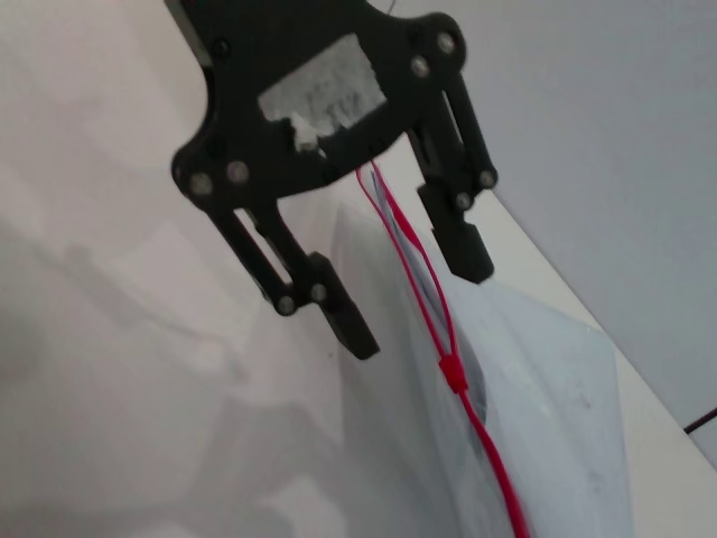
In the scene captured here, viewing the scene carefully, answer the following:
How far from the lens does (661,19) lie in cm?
37.0

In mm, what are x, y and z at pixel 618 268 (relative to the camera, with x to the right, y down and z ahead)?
(161, -1, 435)

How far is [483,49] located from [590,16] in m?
0.084

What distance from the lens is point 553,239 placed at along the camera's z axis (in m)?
0.467

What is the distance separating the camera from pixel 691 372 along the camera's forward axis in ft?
1.351

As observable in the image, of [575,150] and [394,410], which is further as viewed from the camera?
[575,150]

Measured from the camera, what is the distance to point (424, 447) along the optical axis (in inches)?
12.13

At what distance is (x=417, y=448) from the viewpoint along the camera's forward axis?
30.6cm

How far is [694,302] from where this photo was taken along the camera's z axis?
1.311 feet

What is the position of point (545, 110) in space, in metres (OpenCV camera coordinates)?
(0.117, -0.104, 0.445)

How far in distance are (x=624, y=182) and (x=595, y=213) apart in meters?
0.030

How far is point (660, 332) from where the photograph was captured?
42.3 cm

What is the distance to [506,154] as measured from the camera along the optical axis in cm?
48.0

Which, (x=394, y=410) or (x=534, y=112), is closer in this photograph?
(x=394, y=410)

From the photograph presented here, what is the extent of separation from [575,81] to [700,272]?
0.449ft

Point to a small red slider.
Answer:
(453, 373)

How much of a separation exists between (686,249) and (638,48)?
0.385ft
